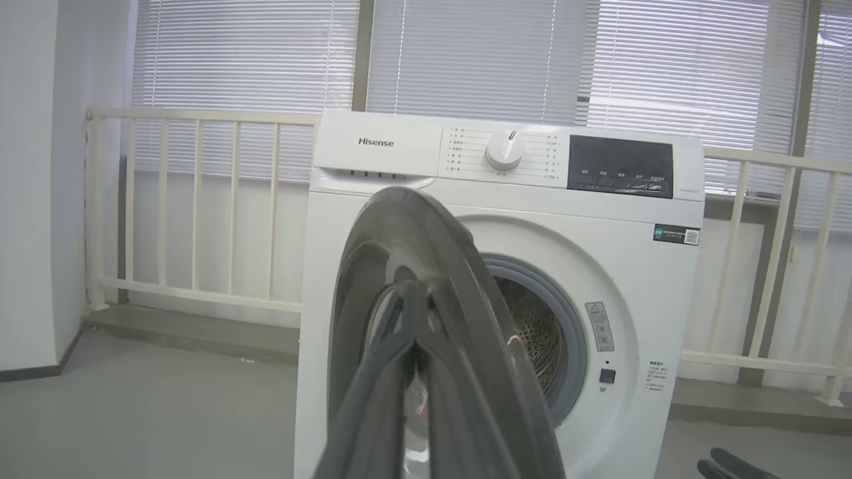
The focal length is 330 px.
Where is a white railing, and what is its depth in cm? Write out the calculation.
Pixel: (102, 281)
Endpoints: (201, 300), (203, 110)
Apparent size = sqrt((203 - 201)^2 + (300 - 110)^2) = 190 px
Physical size ≈ 81.1 cm
Depth = focal length * physical size / apparent size = 330 * 81.1 / 190 = 140.9 cm
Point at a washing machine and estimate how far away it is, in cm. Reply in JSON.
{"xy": [575, 200], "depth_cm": 45.1}
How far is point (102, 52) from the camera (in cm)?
125.4
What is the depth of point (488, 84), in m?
1.305
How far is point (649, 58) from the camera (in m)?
1.225
